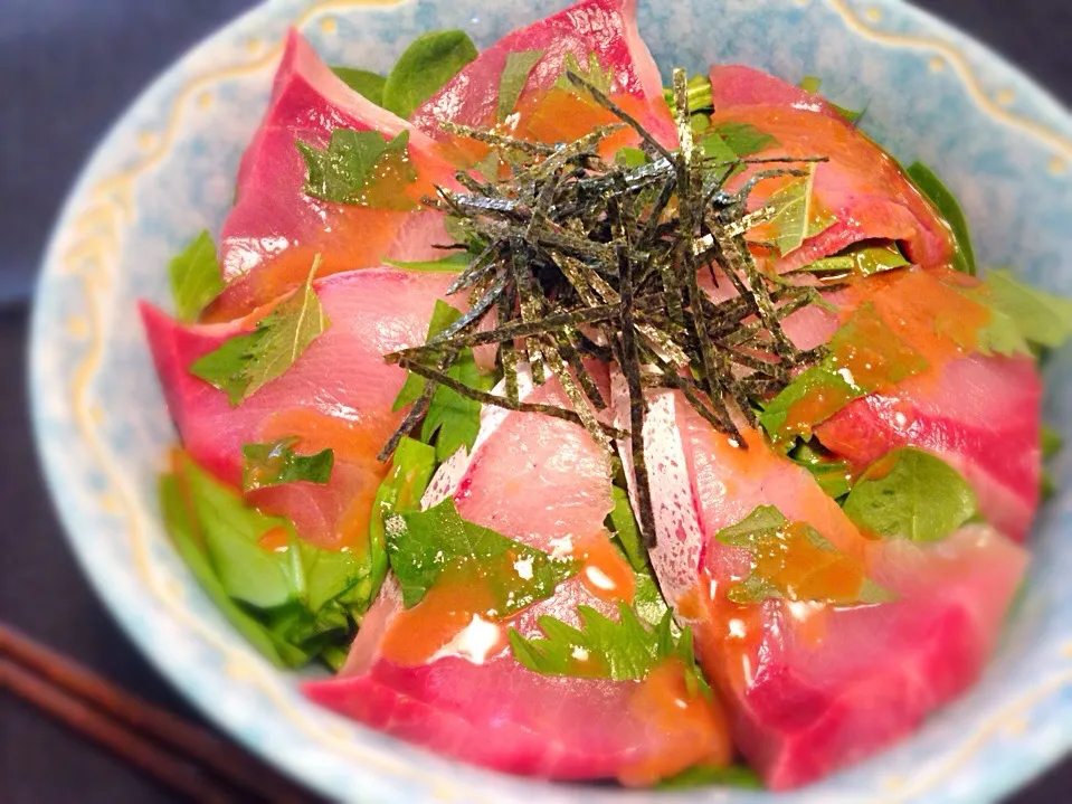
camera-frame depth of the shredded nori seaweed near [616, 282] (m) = 0.188
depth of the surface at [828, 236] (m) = 0.193
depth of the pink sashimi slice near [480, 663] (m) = 0.163
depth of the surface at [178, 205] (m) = 0.192
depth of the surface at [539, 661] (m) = 0.164
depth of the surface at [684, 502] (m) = 0.171
